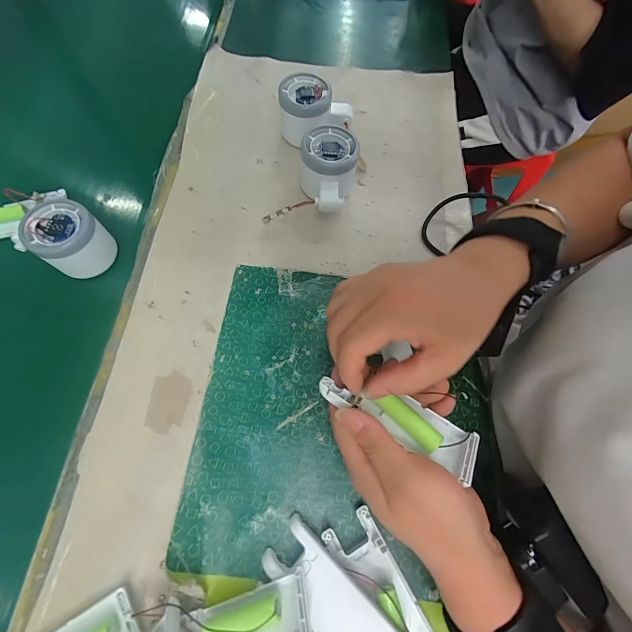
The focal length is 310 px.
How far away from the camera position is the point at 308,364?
0.909 feet

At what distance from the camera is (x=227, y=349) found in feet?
0.910

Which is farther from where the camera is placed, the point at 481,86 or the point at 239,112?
the point at 481,86

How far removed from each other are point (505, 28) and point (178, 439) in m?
0.996

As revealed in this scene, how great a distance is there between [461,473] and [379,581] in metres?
0.110

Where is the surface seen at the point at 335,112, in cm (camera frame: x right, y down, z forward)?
(2.2, -23.4, 35.5)

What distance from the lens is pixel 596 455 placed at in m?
0.156

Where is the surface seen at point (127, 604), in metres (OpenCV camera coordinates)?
(-0.123, 0.188, 0.201)

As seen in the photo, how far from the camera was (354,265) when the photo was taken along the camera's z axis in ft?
1.036

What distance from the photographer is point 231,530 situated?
22.9 cm

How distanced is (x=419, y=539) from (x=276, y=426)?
13.1 centimetres

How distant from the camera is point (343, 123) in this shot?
360 millimetres

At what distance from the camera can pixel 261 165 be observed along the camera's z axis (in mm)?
368

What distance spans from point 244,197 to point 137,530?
1.036ft

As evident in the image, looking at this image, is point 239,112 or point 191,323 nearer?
point 191,323

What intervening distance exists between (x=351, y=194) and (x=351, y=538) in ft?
1.070

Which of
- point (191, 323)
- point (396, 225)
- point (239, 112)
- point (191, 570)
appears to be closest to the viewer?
point (191, 570)

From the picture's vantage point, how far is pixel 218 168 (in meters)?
0.359

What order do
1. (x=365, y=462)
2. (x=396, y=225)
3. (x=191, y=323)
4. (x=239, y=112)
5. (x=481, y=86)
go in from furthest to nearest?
(x=481, y=86), (x=239, y=112), (x=396, y=225), (x=191, y=323), (x=365, y=462)

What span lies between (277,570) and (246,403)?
0.383 ft

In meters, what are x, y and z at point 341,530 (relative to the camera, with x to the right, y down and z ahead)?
(0.020, 0.162, 0.233)

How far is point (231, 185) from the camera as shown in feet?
1.141

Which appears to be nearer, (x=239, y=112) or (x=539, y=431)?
(x=539, y=431)
